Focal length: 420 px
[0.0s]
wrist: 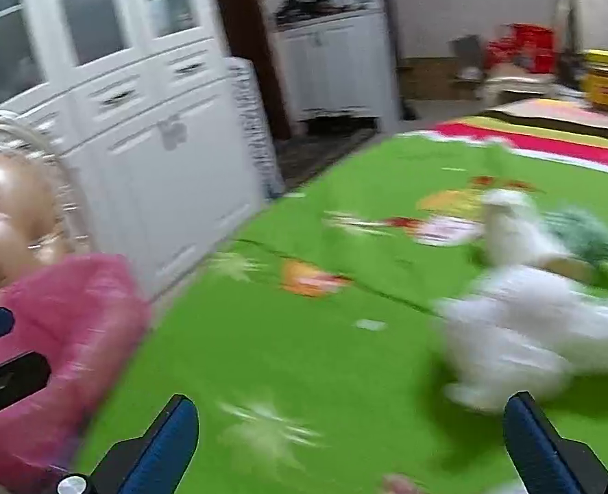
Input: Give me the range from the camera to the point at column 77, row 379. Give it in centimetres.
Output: 26.1 centimetres
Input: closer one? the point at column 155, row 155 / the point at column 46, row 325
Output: the point at column 46, row 325
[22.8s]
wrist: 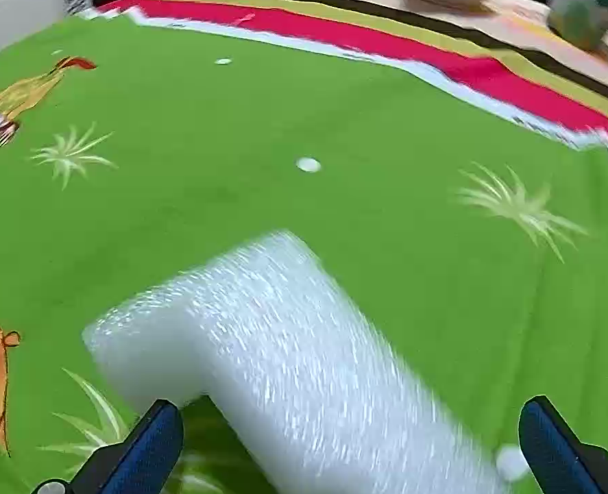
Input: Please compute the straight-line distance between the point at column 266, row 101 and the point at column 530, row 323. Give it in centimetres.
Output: 19.6 centimetres
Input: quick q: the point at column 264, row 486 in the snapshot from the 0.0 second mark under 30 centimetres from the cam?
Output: yes
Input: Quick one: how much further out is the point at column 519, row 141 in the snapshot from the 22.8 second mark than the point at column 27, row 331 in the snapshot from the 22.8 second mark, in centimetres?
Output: 8.6 centimetres
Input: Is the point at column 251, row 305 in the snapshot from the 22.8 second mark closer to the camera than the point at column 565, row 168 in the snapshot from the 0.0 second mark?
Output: yes
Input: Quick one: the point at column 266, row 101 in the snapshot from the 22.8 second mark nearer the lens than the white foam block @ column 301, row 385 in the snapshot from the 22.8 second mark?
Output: no
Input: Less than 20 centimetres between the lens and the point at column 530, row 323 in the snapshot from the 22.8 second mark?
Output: yes
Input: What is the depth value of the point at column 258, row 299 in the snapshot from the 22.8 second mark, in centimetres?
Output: 10.1 centimetres
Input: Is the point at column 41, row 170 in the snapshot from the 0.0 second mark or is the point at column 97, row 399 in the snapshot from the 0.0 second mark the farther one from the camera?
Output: the point at column 41, row 170 in the snapshot from the 0.0 second mark
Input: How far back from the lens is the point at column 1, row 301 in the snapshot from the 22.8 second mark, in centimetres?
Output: 15.5 centimetres
